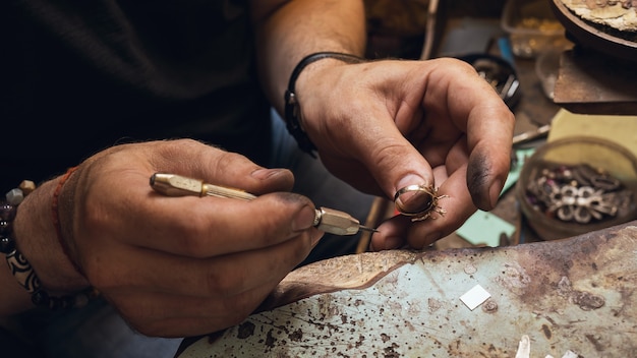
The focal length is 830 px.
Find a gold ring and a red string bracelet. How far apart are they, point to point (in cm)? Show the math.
Gold ring: at (426, 201), depth ~ 42.3 cm
Red string bracelet: at (57, 217), depth ~ 40.3 cm
Offset across the image ~ 18.2 cm
Depth offset = 42.3 - 40.3 = 2.0 cm
Straight-line distance = sqrt(offset across the image**2 + depth offset**2) = sqrt(18.2**2 + 2.0**2) = 18.3 cm
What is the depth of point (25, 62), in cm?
46.1
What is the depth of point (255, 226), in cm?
34.8
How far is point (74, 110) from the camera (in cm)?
49.6
